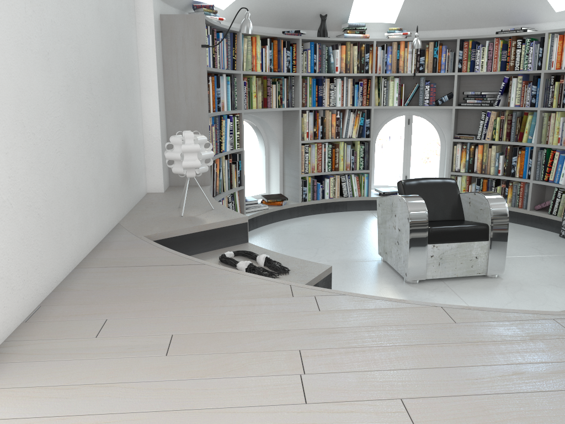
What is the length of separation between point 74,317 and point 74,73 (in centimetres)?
115

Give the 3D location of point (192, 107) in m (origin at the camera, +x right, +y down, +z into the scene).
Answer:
(-0.73, -0.73, 3.97)

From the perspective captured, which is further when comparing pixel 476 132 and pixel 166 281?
pixel 476 132

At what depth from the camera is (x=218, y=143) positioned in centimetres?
447

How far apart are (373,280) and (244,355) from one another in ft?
8.34

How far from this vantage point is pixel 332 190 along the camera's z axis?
5.97 m

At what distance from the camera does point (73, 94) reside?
7.31ft

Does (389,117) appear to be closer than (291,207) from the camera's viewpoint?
No

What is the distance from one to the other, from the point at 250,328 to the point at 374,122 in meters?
4.97

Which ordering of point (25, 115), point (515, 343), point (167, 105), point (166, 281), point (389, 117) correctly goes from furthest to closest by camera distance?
1. point (389, 117)
2. point (167, 105)
3. point (166, 281)
4. point (25, 115)
5. point (515, 343)

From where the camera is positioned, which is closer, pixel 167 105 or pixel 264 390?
pixel 264 390

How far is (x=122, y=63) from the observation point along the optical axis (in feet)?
10.2

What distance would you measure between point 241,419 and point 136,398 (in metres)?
0.29

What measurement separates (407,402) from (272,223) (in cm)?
432

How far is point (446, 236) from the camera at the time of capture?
375cm

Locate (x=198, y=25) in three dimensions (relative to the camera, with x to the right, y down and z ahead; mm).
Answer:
(-656, -1347, 3839)

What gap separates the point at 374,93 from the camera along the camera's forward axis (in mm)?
5865

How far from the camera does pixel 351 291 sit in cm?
366

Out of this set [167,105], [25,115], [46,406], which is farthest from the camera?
[167,105]

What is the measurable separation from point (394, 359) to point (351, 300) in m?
0.42

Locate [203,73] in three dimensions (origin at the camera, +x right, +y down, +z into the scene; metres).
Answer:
(-0.63, -0.99, 3.92)

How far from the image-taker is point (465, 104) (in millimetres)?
5618

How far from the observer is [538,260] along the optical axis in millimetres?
4283
